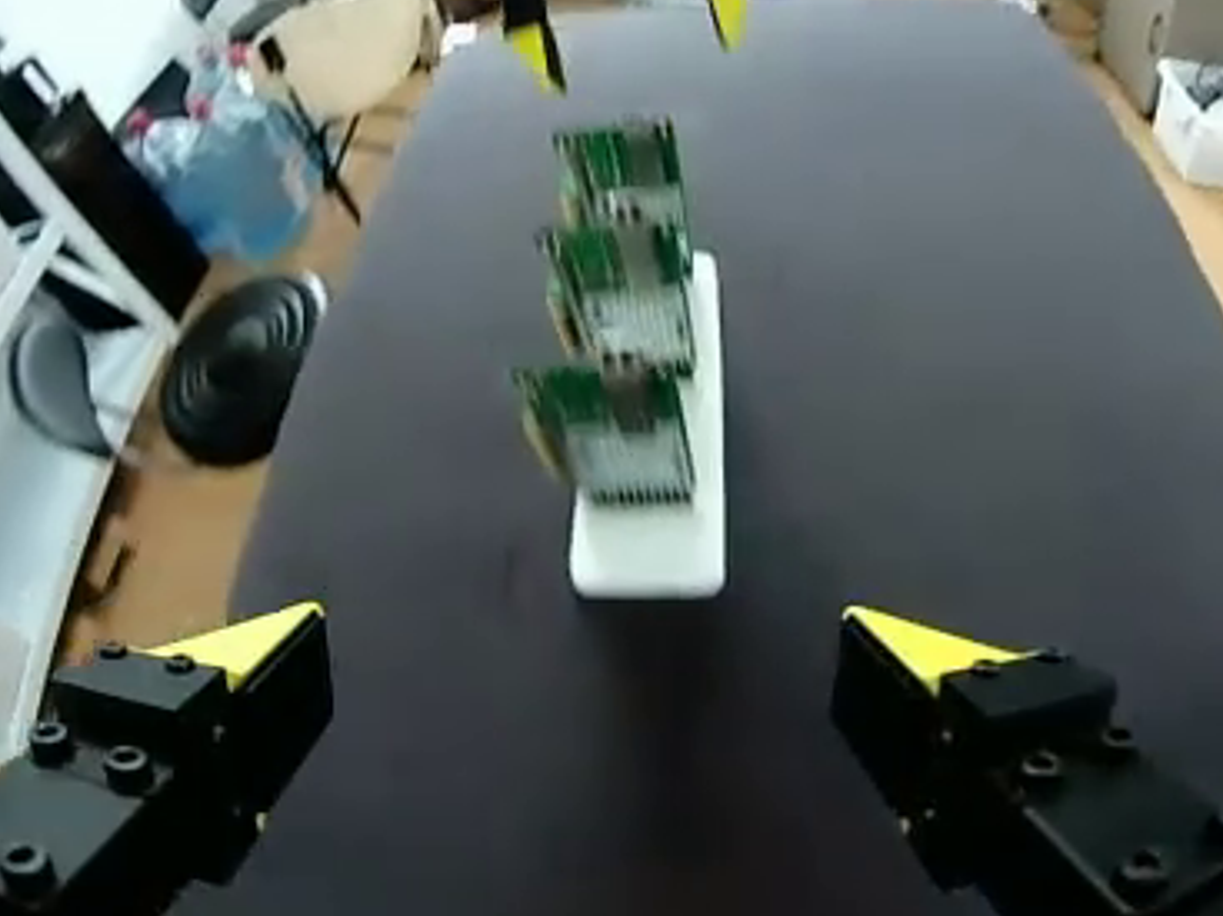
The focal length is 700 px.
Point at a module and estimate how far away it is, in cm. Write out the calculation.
Position in the image: (608, 431)
Edges: (528, 436), (684, 436)
Span in pixels = 684 - 528 = 156 px
Physical span ≈ 6.5 cm
Distance from the camera = focal length · physical span / span in pixels = 700 · 6.5 / 156 = 29.2 cm
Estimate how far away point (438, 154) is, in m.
0.624
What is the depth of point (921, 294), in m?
0.418
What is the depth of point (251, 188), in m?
1.746
